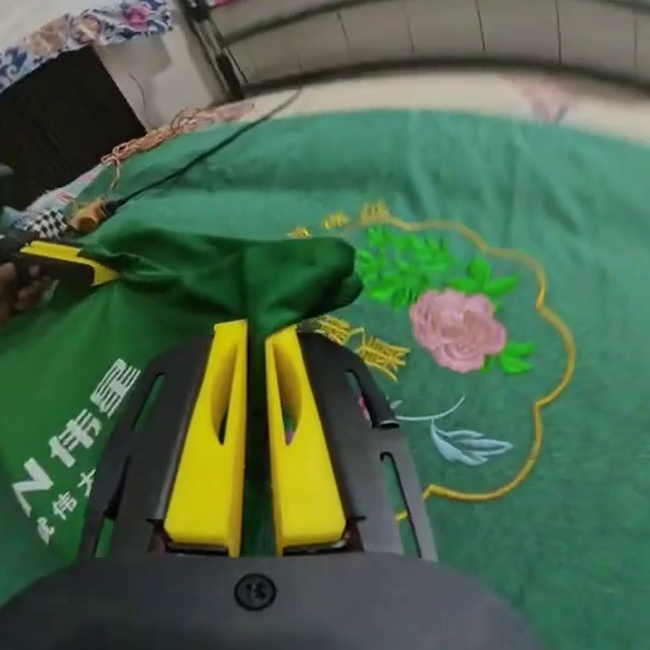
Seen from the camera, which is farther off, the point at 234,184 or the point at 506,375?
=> point at 234,184
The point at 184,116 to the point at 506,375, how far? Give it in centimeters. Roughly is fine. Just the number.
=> 109
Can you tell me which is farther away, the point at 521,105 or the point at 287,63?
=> point at 287,63
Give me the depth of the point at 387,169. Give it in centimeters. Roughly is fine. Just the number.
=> 43
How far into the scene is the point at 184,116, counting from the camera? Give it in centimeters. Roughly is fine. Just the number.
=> 89
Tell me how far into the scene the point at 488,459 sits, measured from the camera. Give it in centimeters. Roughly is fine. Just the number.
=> 21
